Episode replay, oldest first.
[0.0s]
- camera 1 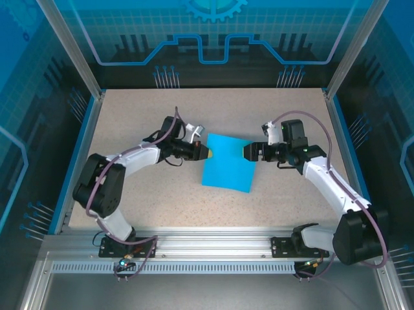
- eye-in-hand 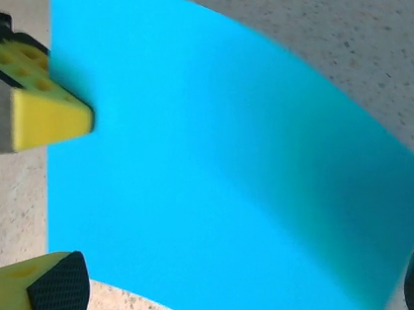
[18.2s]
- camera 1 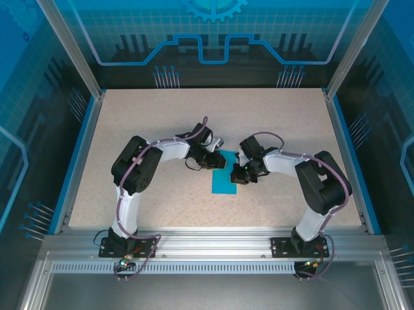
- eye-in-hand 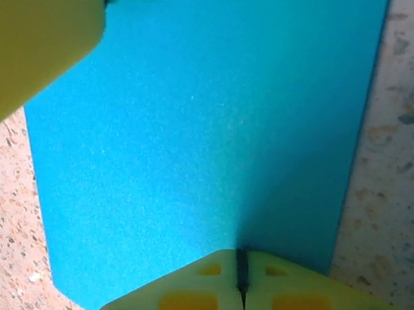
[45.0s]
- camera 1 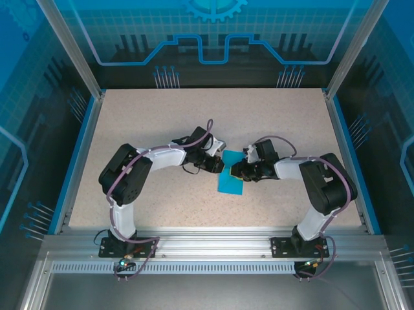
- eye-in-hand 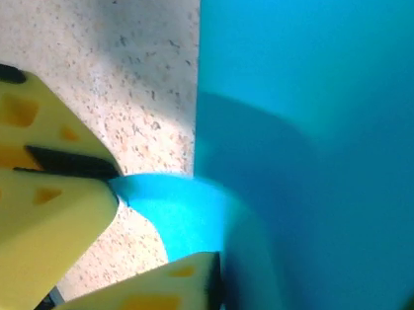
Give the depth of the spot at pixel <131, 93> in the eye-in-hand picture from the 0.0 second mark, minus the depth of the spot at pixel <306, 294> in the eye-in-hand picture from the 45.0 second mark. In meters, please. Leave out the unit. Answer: 0.124
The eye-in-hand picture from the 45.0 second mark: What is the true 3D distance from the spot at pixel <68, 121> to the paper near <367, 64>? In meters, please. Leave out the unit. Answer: 0.078
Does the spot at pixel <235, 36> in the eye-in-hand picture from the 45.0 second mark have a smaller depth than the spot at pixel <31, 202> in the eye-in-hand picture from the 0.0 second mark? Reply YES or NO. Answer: YES
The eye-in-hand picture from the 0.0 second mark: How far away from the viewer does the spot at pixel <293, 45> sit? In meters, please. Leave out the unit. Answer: 0.282
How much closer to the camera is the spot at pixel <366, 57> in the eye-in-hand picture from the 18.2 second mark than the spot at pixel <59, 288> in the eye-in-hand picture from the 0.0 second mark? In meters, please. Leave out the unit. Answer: 0.028
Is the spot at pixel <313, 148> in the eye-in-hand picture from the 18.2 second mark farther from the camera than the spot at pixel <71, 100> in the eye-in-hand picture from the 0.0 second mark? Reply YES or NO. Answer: NO
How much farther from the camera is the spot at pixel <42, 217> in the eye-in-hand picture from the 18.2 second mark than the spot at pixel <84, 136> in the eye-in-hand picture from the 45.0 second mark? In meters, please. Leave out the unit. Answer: 0.039
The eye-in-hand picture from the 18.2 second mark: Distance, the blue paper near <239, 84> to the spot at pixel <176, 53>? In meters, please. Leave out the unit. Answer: 0.016
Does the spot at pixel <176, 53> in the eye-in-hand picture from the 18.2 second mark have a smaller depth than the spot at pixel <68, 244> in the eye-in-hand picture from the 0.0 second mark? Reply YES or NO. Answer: YES
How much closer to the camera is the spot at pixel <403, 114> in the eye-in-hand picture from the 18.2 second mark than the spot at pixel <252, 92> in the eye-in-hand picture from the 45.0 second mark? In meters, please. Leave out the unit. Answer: 0.038
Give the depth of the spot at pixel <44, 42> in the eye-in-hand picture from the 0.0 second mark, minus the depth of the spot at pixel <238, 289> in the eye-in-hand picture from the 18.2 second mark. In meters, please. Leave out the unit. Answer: 0.429
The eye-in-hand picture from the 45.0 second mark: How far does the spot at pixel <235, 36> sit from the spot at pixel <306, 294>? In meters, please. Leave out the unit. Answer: 0.064
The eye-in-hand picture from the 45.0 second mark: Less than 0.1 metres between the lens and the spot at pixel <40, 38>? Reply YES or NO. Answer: NO
